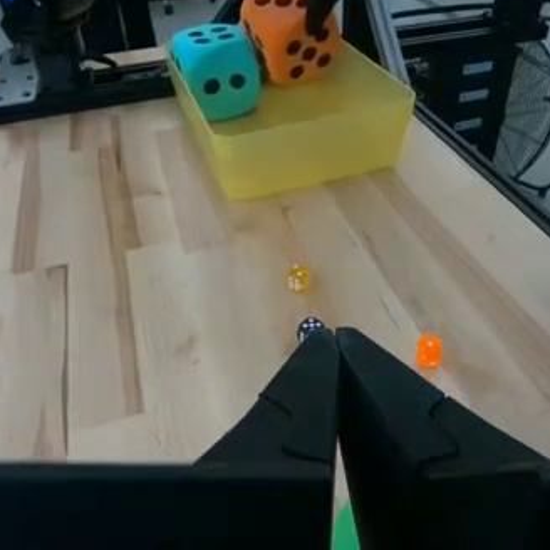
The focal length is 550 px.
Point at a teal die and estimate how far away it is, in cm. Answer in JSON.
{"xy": [218, 69], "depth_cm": 55.6}
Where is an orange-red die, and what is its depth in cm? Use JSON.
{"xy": [294, 31], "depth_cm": 53.8}
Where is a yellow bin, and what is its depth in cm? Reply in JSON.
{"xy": [317, 145], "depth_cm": 46.3}
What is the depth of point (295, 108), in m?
0.599
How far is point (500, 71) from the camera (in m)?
0.764
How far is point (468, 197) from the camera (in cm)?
46.9
